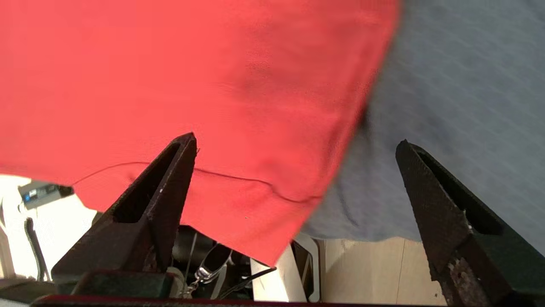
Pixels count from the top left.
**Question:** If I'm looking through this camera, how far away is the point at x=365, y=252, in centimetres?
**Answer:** 74.5 centimetres

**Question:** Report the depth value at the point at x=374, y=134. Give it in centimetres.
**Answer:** 13.9 centimetres

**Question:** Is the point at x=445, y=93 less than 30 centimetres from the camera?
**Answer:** yep

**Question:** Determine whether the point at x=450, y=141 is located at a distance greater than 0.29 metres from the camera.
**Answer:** nope

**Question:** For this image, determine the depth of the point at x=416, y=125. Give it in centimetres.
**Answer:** 13.0 centimetres

